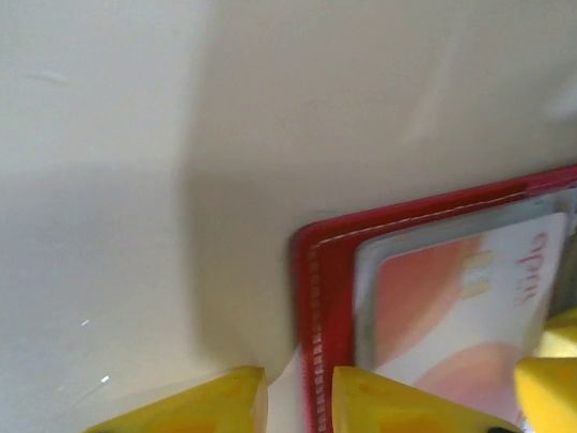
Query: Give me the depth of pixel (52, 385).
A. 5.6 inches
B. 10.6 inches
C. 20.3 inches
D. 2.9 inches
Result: D
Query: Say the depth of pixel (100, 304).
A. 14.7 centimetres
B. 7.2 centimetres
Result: B
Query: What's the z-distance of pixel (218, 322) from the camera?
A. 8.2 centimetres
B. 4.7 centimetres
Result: A
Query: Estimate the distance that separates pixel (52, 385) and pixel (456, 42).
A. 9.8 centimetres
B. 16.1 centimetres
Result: A
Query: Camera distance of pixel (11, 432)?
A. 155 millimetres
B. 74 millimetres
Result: B
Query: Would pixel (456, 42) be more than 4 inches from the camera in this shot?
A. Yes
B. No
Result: B
